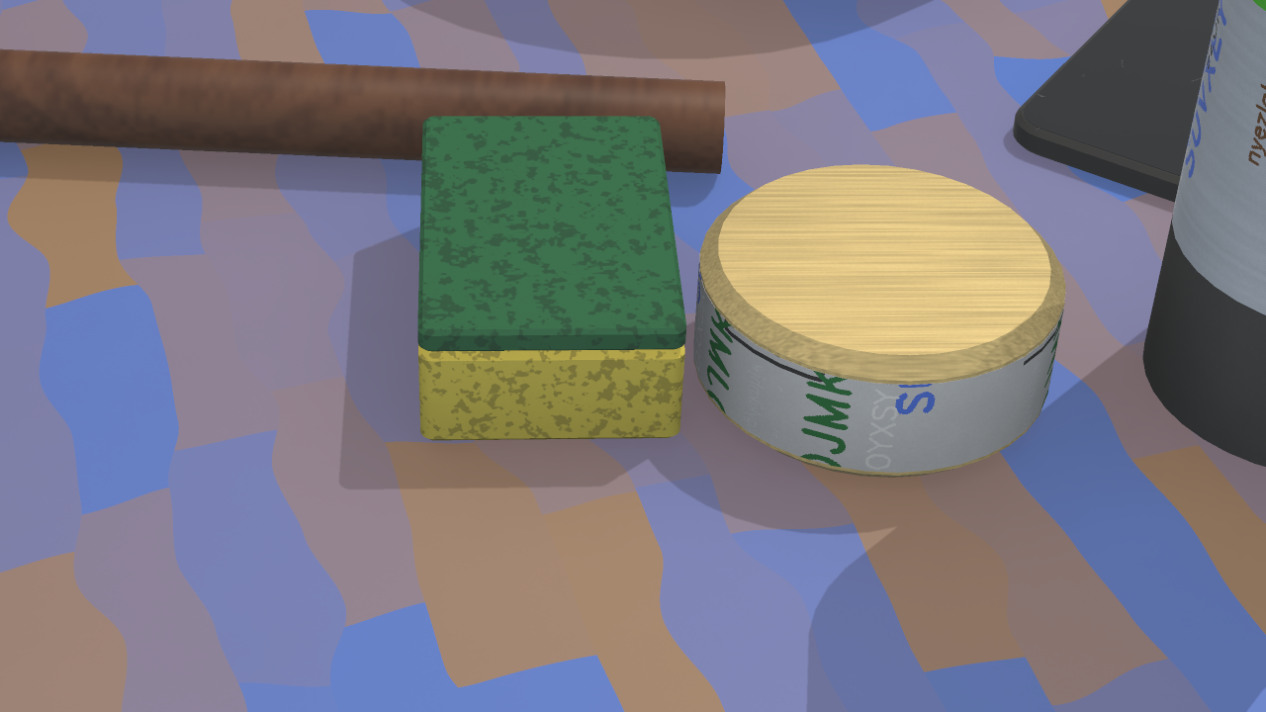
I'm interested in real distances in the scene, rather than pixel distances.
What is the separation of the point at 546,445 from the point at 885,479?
7.8cm

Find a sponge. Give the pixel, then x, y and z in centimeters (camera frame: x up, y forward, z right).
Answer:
(548, 280), at (1.7, 51.1, -1.9)

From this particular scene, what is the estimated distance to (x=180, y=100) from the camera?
23.27 inches

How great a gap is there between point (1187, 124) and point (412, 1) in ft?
0.760

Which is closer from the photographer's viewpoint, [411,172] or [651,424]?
[651,424]

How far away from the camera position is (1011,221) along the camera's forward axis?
533mm

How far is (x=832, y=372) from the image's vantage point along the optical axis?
1.610 feet

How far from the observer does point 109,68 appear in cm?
59.3

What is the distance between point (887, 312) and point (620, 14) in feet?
0.685

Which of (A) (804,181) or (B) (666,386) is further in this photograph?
(A) (804,181)

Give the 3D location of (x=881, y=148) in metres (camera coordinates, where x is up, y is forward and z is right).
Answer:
(0.057, 0.623, 0.069)

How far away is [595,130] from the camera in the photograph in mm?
564

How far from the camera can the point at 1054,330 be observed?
50.9 cm

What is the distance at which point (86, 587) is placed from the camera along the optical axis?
0.473m

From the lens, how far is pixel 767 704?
0.453m

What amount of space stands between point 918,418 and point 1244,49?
10.5cm

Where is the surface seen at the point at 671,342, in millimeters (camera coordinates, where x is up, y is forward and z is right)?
(3, 500, 8)

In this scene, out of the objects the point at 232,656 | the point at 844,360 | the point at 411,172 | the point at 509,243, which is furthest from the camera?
the point at 411,172
